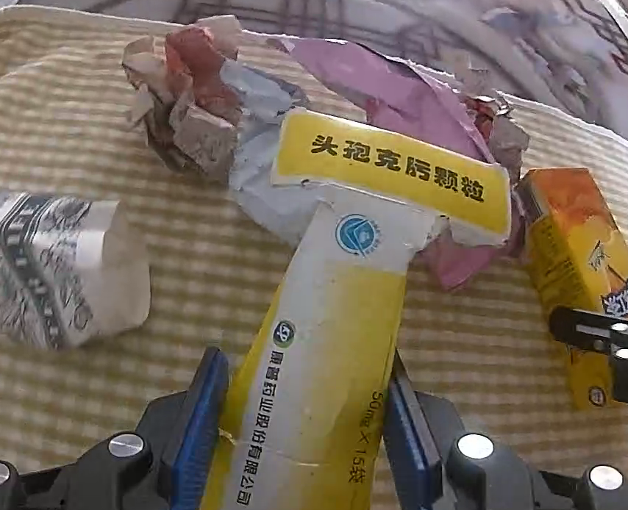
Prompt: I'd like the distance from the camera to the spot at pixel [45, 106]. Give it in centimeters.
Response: The camera is 22.1 centimeters from the spot at pixel [45, 106].

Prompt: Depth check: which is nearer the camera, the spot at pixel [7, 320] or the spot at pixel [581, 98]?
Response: The spot at pixel [7, 320] is closer.

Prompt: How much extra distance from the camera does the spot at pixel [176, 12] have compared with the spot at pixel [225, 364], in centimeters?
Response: Approximately 17.2 centimeters.

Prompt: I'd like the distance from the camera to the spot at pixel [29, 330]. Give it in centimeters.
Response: The depth is 15.7 centimeters.

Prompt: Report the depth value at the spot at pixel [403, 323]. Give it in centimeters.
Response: Roughly 20.7 centimeters.

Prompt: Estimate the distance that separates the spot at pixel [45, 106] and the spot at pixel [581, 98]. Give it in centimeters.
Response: Close to 42.6 centimeters.

